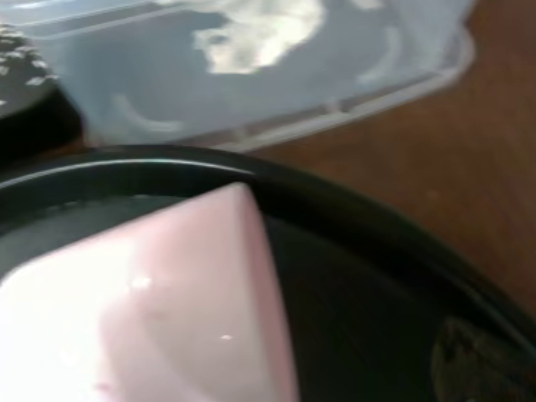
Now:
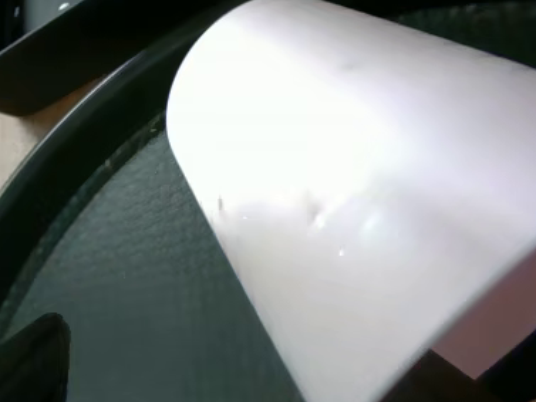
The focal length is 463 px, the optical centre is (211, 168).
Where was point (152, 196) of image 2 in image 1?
out of view
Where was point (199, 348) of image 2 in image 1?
out of view
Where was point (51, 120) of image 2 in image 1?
out of view
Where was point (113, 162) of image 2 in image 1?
out of view
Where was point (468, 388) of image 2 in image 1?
on the gripper
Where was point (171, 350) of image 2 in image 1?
out of view
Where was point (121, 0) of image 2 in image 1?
out of view
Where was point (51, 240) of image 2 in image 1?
out of view
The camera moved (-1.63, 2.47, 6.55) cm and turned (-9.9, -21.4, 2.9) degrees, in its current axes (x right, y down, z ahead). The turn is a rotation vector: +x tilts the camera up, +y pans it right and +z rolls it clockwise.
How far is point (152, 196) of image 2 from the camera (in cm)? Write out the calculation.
In image 1: out of view, so can't triangulate
Depth by eye: about 17.4 cm
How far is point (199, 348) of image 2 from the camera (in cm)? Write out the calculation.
In image 1: out of view, so can't triangulate
Depth by eye: about 14.7 cm
